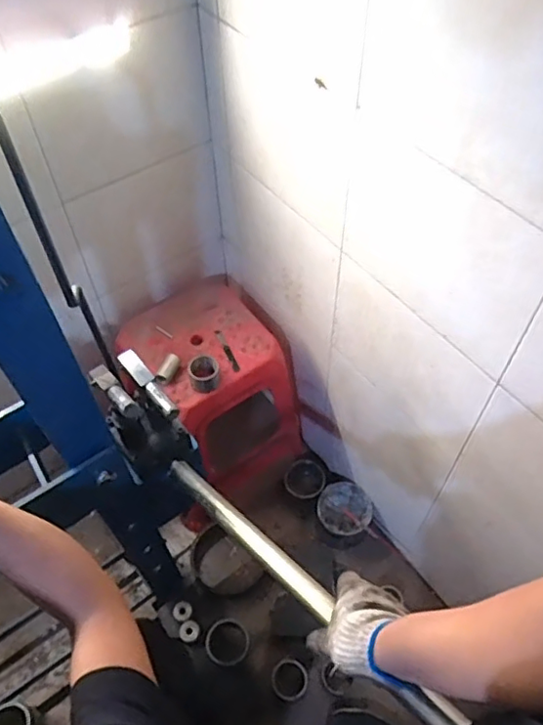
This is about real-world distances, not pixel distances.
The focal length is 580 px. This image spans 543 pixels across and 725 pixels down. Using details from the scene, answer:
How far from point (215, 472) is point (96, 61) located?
0.872 m

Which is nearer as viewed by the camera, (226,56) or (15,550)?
(15,550)

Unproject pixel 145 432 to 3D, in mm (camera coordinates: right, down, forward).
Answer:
(-195, 108, 894)

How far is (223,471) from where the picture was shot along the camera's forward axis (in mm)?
1362

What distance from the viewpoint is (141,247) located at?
1.164m

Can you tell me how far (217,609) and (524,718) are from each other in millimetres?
873

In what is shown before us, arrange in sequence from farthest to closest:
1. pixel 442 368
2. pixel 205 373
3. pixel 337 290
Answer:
pixel 205 373 > pixel 337 290 > pixel 442 368

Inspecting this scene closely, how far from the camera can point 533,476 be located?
796 mm

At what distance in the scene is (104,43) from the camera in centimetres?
86.7

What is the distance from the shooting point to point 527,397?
2.386ft

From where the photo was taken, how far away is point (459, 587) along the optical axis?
111.5cm

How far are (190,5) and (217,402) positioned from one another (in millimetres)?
659

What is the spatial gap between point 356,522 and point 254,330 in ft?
1.567

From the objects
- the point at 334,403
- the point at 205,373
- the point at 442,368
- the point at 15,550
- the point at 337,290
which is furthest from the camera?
the point at 334,403

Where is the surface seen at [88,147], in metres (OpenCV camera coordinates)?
(-0.307, -0.361, 0.970)

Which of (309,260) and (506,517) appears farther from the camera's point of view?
(309,260)

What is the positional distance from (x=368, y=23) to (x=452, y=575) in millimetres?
947

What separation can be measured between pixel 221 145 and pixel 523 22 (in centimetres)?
67.2

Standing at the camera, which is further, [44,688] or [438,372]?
[44,688]

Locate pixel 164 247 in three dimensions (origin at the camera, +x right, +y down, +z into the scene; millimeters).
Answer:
(-221, -238, 1198)

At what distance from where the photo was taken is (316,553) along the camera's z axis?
134.6 cm

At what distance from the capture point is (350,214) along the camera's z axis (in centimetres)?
83.4

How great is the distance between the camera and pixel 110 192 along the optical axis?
105.5 centimetres
